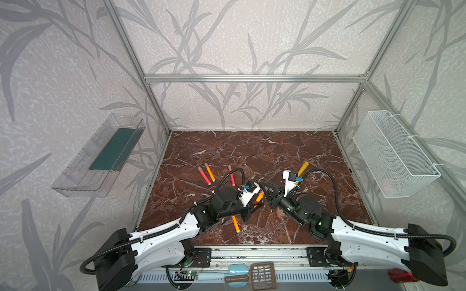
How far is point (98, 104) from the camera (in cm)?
69.6
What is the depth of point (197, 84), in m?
1.013
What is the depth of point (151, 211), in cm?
88.3
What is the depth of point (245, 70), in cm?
96.0
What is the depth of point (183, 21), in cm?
78.1
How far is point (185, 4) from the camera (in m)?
0.737
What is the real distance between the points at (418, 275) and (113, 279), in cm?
73.3
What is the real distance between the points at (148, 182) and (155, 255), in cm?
59.2
